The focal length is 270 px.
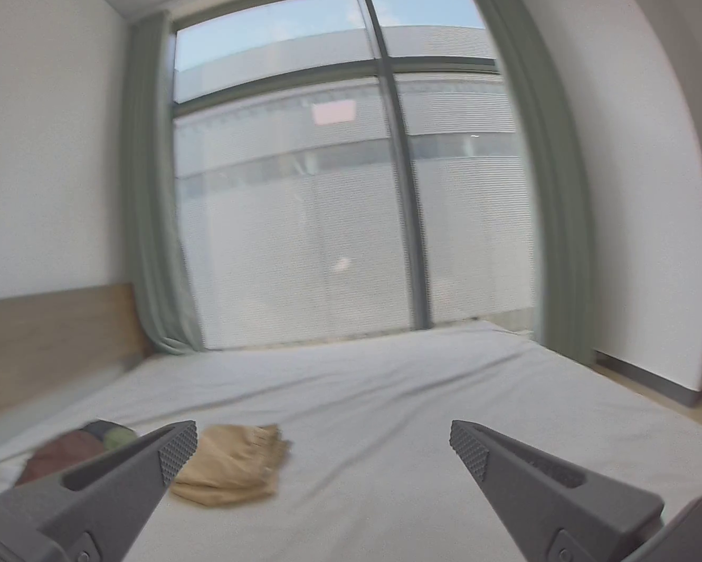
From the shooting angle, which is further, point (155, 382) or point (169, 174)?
point (169, 174)

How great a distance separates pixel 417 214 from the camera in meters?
1.46

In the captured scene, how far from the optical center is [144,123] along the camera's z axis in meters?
1.26

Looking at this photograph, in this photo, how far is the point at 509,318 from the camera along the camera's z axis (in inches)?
59.71

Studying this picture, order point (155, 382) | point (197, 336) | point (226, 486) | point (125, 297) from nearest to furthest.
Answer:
point (226, 486)
point (155, 382)
point (125, 297)
point (197, 336)

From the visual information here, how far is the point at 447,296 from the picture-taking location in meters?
1.52

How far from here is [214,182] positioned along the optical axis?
5.005 feet

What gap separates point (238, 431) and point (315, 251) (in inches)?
44.47

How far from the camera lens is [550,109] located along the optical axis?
131.0 cm

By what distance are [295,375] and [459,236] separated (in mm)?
1144

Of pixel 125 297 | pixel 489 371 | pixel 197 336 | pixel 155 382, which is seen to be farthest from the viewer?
pixel 197 336

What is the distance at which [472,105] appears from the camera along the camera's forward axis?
1464 millimetres

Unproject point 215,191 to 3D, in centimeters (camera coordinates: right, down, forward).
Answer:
(-83.5, -56.3, 152.9)

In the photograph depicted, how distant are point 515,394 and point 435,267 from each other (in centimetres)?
91.1

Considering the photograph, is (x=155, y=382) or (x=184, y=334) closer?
(x=155, y=382)

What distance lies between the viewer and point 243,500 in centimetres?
40.6

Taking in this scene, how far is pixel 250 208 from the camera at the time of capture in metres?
1.55

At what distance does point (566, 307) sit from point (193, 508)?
6.174ft

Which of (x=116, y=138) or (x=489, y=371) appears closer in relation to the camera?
(x=489, y=371)

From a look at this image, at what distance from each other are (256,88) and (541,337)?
227.7cm

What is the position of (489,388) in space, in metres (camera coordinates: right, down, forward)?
(0.424, 0.320, 0.757)

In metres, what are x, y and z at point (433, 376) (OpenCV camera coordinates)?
(0.285, 0.324, 0.894)

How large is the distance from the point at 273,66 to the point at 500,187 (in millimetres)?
1598
